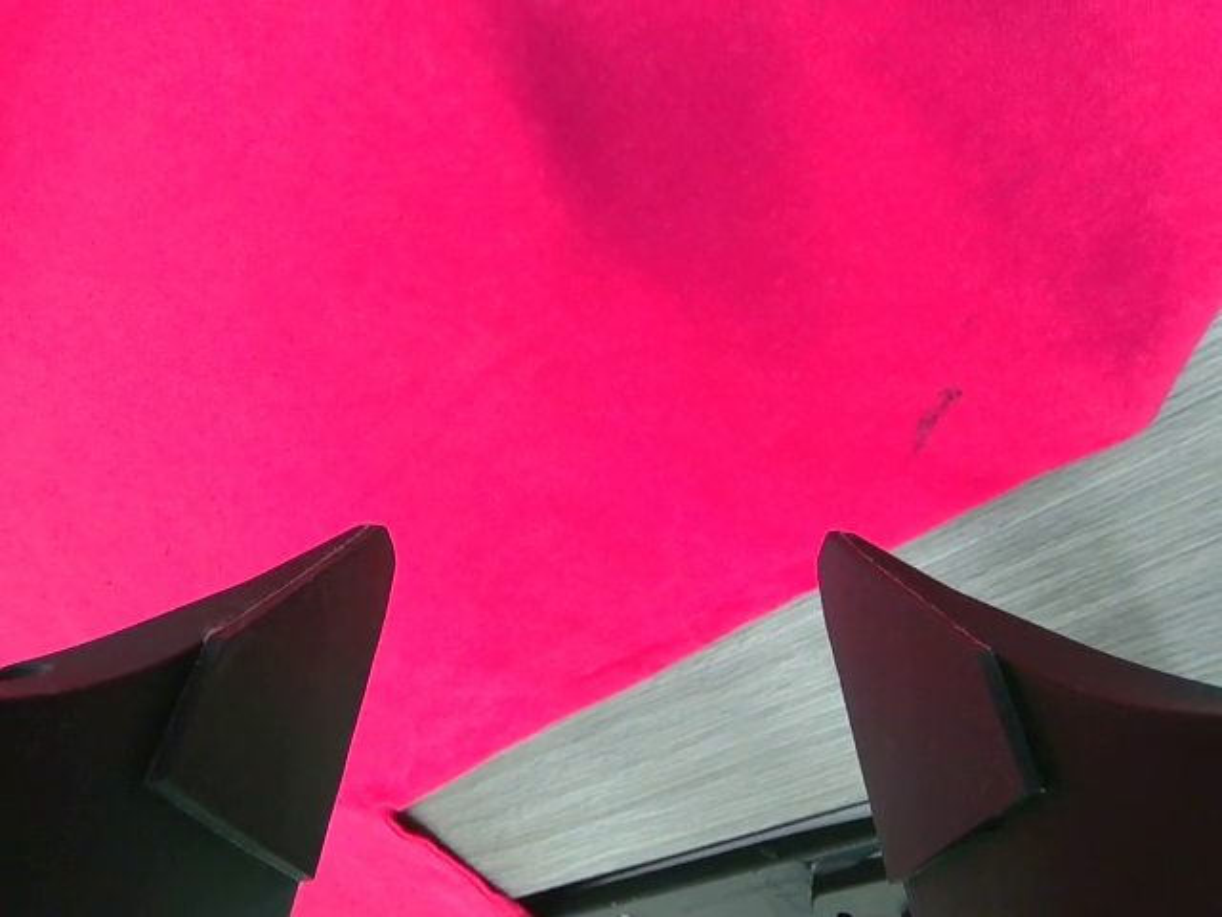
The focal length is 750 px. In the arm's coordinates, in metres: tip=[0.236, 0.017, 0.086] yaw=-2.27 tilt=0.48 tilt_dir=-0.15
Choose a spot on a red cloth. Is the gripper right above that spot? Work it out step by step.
Red cloth: pixel (617, 300)
Where the gripper would land: (672, 406)
Error right in the picture ≈ -0.017 m
Error up in the picture ≈ 0.029 m
Picture right, in the arm's axes = (cos(yaw), sin(yaw)) = (cos(-2.27), sin(-2.27)) = (-0.644, -0.765)
Picture up, in the arm's axes = (-sin(yaw), cos(yaw)) = (0.765, -0.644)
Move = error right × picture right + error up × picture up = -0.017 × (-0.644, -0.765) + 0.029 × (0.765, -0.644) = (0.033, -0.006) m
Target = tip + move = (0.236, 0.017) + (0.033, -0.006) = (0.269, 0.011) m
Length of the move = √(0.033² + (-0.006)²) = 0.034 m
Lined up (within 0.02 m)? 0.034 ≥ 0.02, so no
